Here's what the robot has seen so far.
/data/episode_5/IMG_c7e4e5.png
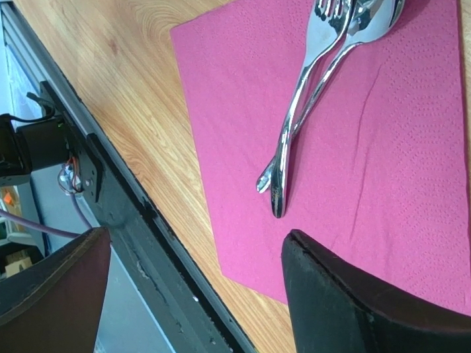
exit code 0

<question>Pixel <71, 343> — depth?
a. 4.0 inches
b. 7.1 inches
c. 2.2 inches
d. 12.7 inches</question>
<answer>a.</answer>
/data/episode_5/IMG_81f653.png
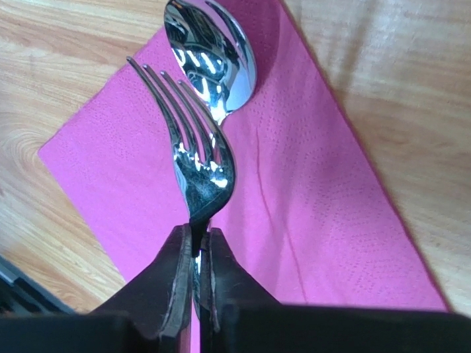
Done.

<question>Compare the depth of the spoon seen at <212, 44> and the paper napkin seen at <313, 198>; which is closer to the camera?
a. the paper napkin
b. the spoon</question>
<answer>b.</answer>
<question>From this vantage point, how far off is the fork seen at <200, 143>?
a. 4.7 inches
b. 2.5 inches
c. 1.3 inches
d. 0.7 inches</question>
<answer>a.</answer>
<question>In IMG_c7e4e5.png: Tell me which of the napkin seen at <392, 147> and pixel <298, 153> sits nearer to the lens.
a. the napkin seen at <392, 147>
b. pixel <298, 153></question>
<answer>a.</answer>
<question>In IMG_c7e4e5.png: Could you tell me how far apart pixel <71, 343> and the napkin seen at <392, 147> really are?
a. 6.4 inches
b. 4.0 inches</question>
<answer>a.</answer>
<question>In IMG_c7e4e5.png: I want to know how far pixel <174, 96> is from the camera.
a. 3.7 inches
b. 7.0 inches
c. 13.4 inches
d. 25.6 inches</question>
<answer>c.</answer>
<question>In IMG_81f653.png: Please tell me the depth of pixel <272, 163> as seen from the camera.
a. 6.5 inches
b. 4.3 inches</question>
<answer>a.</answer>
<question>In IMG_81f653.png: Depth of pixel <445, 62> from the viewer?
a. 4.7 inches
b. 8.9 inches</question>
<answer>a.</answer>
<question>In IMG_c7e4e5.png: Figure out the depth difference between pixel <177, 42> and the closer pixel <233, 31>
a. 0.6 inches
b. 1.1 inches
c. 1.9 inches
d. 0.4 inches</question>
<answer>c.</answer>
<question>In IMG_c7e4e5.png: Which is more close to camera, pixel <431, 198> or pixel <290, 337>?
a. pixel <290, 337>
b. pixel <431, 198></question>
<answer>b.</answer>
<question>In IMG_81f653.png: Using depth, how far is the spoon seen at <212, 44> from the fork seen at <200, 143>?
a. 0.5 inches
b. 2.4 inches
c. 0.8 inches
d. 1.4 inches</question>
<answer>d.</answer>
